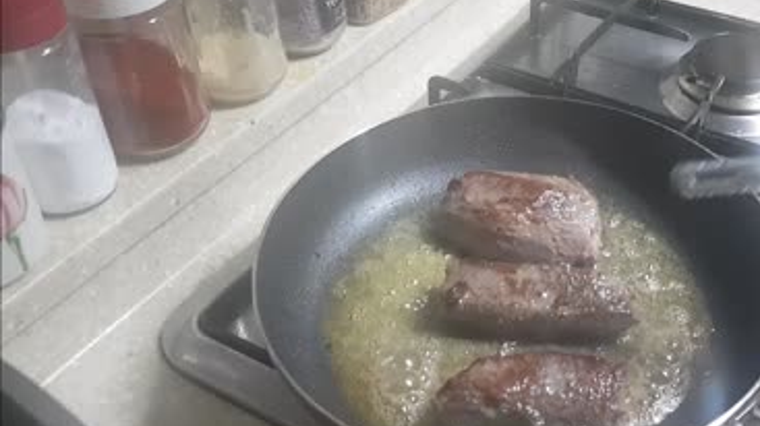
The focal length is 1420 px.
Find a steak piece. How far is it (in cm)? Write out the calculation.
Location: (541, 398)
Opposite edges: (437, 393), (628, 402)
Size in the image = √((628 - 437)² + (402 - 393)²) = 191 px
Actual size ≈ 8.8 cm
Distance from the camera = focal length · actual size / size in the image = 1420 · 8.8 / 191 = 65.4 cm
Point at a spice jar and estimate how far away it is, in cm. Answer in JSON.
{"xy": [133, 44], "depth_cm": 72.8}
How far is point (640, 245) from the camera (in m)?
0.772
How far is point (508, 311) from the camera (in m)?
0.704
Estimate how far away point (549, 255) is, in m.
0.747
